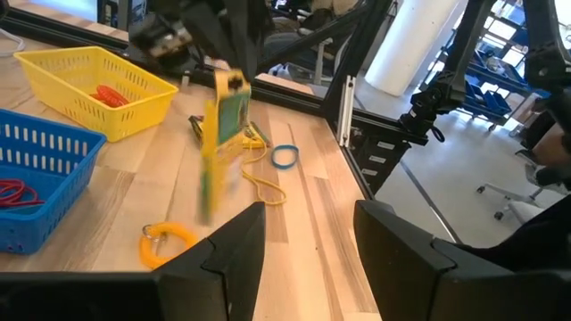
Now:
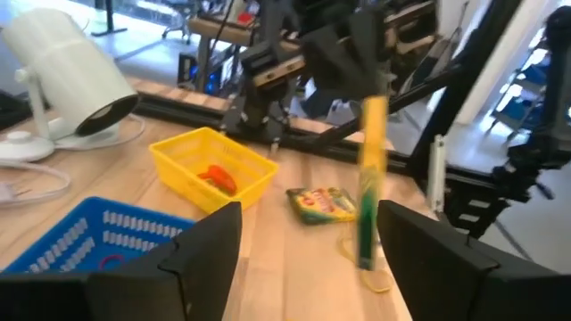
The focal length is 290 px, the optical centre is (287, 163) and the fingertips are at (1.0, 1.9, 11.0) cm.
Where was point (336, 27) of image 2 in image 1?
out of view
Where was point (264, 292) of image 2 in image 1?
[149, 201]
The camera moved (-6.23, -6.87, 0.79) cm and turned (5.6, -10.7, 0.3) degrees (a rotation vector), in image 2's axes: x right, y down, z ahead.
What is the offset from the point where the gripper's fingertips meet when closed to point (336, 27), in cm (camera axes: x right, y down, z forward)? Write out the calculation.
Same point in image 1: out of view, so can't triangulate
Depth by eye ≈ 24.5 cm
Right of the camera = (x − centre x) × depth / focal length = (336 − 287) × 24.5 / 290 = 4.1 cm
Down from the camera = (y − centre y) × depth / focal length = (27 − 163) × 24.5 / 290 = -11.5 cm
From the fingertips = (right, down, depth) − fingertips = (4.1, -11.5, 24.5) − (1.0, 1.9, 11.0) = (3.1, -13.4, 13.5) cm
Would the fingertips close on that exact spot? no
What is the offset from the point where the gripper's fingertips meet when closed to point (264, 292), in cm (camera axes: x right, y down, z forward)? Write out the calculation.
Same point in image 1: (149, 201)
Lens distortion: small
With the camera's turn undone = (149, 201) rotated by (-5.6, 10.7, -0.3) degrees = (209, 227)
Parallax in y = 227 − 292 = -65 px
Pixels from centre = 227 − 163 = 64 px
Depth = (focal length × move down − pixels from centre × move ahead) / parallax = (290 × (-6.87) − 64 × 0.79) / (-65) = (-1992.3 − 50.56) / (-65) = -2042.86 / (-65) = 31.4 cm
Right of the camera = (x − centre x) × depth / focal length = (264 − 287) × 31.4 / 290 = -2.5 cm
Down from the camera = (y − centre y) × depth / focal length = (292 − 163) × 31.4 / 290 = 14.0 cm
From the fingertips = (right, down, depth) − fingertips = (-2.5, 14.0, 31.4) − (1.0, 1.9, 11.0) = (-3.5, 12.1, 20.4) cm
Would the fingertips close on that exact spot? no
